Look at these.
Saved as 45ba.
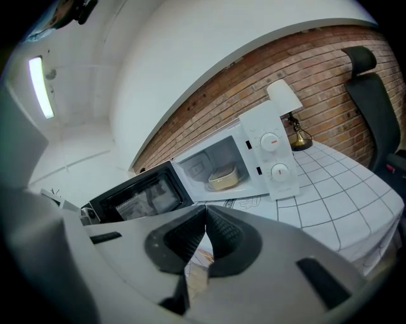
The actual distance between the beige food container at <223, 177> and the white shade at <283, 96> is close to 48.5 centimetres.
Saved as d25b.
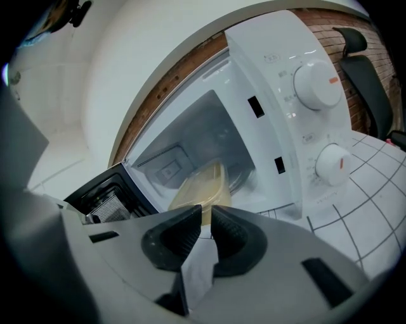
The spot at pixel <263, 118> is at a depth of 9.2 centimetres.
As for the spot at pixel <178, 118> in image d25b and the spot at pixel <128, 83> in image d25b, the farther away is the spot at pixel <128, 83> in image d25b.
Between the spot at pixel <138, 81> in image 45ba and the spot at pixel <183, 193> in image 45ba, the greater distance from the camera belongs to the spot at pixel <138, 81> in image 45ba.
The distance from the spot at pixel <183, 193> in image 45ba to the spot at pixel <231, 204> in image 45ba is 21.4 centimetres.
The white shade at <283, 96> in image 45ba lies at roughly 33.1 centimetres from the camera.
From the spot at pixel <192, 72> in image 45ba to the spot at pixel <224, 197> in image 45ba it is 78.9 centimetres.
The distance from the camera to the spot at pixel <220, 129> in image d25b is 36.5 centimetres.
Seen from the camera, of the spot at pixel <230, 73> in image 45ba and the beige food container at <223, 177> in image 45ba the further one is the spot at pixel <230, 73> in image 45ba.
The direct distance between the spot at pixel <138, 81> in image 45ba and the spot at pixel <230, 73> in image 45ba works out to 107.9 centimetres.
